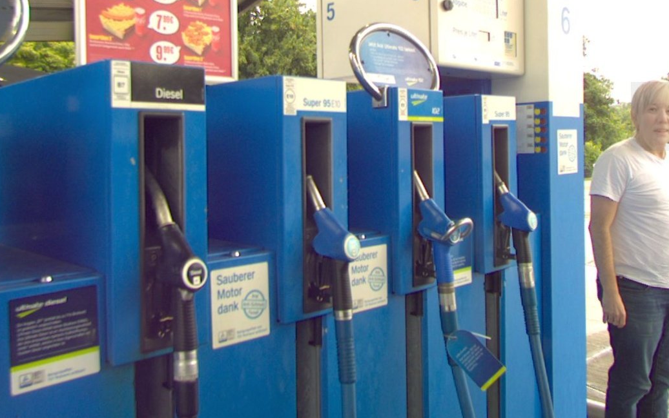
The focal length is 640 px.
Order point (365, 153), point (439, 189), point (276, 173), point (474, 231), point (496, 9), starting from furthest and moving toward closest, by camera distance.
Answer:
1. point (439, 189)
2. point (474, 231)
3. point (276, 173)
4. point (496, 9)
5. point (365, 153)

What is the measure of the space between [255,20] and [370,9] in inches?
23.7

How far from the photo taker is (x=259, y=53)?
1.62 meters

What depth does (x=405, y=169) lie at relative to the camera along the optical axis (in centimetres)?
215

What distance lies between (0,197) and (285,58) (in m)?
1.25

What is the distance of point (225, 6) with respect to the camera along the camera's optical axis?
58.1 inches

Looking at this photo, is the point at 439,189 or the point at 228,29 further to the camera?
the point at 439,189

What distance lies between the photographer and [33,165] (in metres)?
1.90

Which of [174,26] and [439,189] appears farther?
[439,189]

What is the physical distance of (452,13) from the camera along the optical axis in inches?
70.1

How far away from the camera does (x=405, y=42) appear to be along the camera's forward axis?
1824 mm

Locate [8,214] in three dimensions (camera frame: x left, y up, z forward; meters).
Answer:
(1.15, -0.02, 2.20)

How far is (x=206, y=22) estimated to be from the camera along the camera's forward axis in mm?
1491

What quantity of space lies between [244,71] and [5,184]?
1.03 m

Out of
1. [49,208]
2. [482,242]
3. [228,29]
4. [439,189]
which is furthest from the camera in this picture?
[439,189]

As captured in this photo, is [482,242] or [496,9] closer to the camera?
[496,9]

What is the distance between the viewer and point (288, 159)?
194 centimetres

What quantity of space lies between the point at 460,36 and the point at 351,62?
1.63 ft

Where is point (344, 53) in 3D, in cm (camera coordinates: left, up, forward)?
(-3, 44, 185)

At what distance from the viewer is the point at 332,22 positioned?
2.20m

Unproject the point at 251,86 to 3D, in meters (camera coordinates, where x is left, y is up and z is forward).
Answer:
(0.21, 0.30, 1.60)

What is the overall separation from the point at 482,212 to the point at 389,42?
1546 cm

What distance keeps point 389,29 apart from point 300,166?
0.47m
